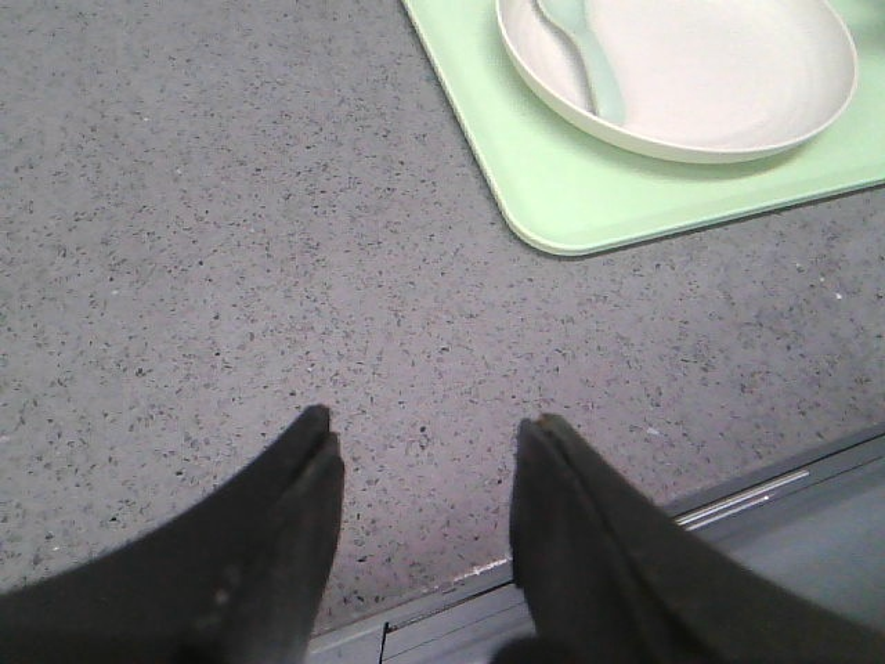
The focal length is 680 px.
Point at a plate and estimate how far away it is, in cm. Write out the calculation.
Pixel: (726, 82)
Endpoints: (524, 81), (856, 81)
Size in pixels = 856 - 524 = 332 px
True size ≈ 19.8 cm
Distance from the camera = focal length · true size / size in pixels = 680 · 19.8 / 332 = 40.6 cm
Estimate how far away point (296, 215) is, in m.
0.356
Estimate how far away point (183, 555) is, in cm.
7.2
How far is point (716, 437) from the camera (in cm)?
30.9
